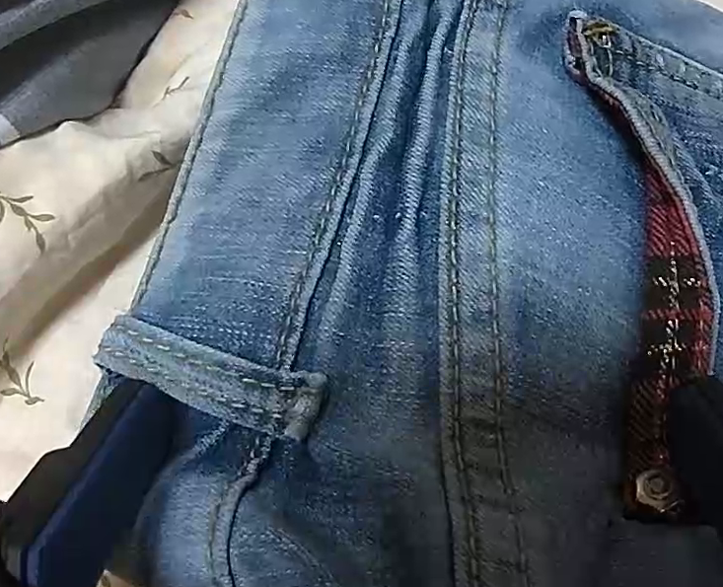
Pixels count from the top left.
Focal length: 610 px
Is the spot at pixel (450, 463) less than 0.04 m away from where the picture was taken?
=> no
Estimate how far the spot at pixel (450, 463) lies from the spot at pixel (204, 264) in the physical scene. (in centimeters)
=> 5.4 cm
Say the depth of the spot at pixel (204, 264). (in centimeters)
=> 10.6 cm
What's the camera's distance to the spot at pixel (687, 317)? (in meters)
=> 0.106 m
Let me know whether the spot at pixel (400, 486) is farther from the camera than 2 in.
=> yes
